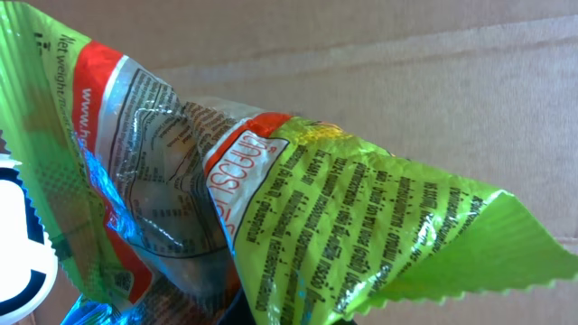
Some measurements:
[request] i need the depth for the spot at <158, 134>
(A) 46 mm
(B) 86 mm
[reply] (B)
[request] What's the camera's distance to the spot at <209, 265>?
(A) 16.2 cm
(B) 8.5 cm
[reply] (B)
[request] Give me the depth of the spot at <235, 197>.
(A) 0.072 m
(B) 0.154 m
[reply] (A)
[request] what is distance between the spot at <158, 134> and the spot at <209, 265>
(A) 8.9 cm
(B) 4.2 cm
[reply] (B)
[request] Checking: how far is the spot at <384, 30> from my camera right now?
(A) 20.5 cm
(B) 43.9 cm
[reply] (A)
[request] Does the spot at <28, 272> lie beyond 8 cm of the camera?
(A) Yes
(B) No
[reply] (A)
